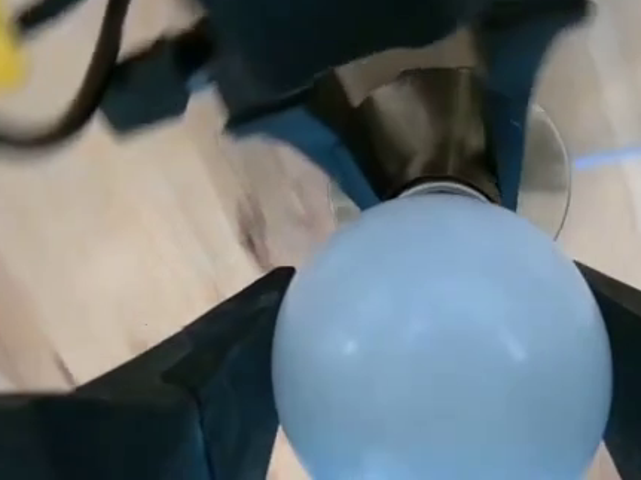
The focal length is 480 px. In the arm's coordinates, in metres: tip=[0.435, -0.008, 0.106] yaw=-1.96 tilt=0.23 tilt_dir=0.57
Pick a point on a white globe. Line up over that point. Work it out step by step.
White globe: at (442, 348)
Spot straight below the gripper: (430, 295)
Error right in the picture: about 0.005 m
Error up in the picture: about 0.006 m, ignoring height (the point only appears below the landing spot because of the viewpoint)
Picture right, in the arm's axes = (cos(yaw), sin(yaw)) = (cos(-1.96), sin(-1.96)) = (-0.379, -0.925)
Picture up, in the arm's axes = (-sin(yaw), cos(yaw)) = (0.925, -0.379)
Move = error right * picture right + error up * picture up = 0.005 * (-0.379, -0.925) + 0.006 * (0.925, -0.379) = (0.004, -0.007) m
Goal = tip + move = (0.435, -0.008) + (0.004, -0.007) = (0.439, -0.015) m
Distance to move = sqrt(0.004^2 + (-0.007)^2) = 0.008 m
Already lined up (within 0.02 m)? 0.008 < 0.02, so yes
